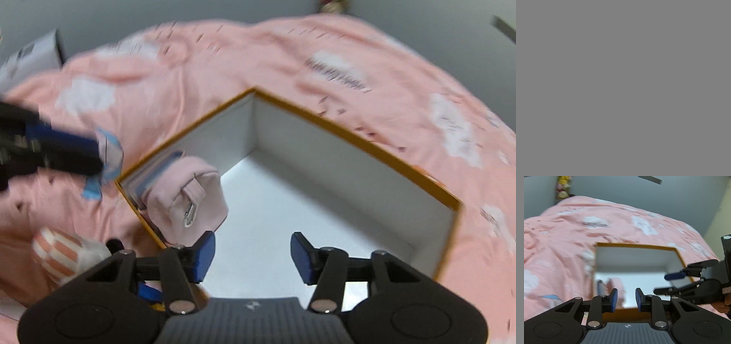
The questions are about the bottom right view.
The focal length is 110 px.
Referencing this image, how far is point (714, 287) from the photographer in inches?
5.41

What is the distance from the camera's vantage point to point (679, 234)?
1.000 m

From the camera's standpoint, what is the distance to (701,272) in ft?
0.625

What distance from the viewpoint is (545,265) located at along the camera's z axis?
24.6 cm

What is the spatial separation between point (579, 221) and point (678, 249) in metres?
0.654

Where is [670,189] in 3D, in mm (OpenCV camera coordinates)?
(786, -1316, 1698)

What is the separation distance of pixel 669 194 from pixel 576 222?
74.44 inches

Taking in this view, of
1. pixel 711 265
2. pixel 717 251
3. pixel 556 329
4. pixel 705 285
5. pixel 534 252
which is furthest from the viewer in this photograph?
pixel 717 251

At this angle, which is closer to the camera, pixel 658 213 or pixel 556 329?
pixel 556 329

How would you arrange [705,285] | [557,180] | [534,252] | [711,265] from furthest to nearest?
[557,180] > [534,252] > [711,265] > [705,285]

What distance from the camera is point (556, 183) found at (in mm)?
1366

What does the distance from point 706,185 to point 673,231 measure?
1.775 meters

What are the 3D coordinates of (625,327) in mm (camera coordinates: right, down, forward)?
(-1, 38, 56)

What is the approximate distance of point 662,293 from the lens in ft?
0.722

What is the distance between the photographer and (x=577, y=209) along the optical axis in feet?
2.563

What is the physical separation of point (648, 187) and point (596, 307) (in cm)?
214.5

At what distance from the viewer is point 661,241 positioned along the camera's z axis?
0.754 meters

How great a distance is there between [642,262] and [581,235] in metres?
0.308

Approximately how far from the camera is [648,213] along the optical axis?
1.112 m

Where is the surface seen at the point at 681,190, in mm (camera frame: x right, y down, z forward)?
(1009, -1335, 1688)

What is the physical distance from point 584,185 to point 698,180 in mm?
2185

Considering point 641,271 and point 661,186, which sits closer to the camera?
point 641,271

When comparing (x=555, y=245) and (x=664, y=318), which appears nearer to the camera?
(x=664, y=318)
